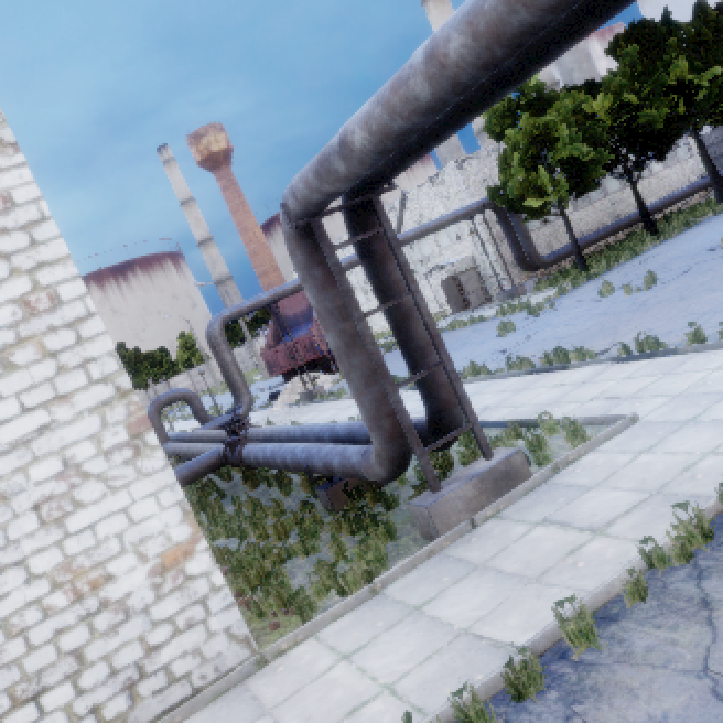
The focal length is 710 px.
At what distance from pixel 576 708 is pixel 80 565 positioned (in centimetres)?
560

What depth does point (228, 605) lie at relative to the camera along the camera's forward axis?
8.78m

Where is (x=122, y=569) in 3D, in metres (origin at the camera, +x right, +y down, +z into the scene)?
(-2.89, 2.50, 8.29)

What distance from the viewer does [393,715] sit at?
643cm

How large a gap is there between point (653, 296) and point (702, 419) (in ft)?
38.2

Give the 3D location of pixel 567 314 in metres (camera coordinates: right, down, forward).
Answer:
(6.98, -1.63, 24.69)

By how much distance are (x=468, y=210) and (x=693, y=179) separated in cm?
1896

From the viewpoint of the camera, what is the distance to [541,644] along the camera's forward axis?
6414mm

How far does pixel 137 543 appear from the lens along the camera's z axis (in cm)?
839

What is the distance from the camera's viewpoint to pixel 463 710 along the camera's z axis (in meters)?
5.77

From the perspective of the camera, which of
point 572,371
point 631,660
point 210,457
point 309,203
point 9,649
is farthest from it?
point 210,457

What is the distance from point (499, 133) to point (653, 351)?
21.7 meters

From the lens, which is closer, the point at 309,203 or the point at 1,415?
the point at 1,415

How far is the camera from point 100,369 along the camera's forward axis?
8.42 m

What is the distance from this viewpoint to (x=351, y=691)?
7111mm

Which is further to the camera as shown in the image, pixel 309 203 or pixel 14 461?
pixel 309 203

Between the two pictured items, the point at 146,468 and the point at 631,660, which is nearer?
the point at 631,660

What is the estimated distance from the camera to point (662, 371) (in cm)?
1332

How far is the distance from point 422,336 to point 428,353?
280 millimetres

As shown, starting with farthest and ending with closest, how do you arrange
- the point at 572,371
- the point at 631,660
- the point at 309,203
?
the point at 572,371 → the point at 309,203 → the point at 631,660

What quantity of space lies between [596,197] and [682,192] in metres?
4.64

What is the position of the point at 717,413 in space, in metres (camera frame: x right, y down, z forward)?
(4.94, 0.72, 10.21)

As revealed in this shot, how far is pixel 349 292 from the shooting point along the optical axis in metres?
9.76
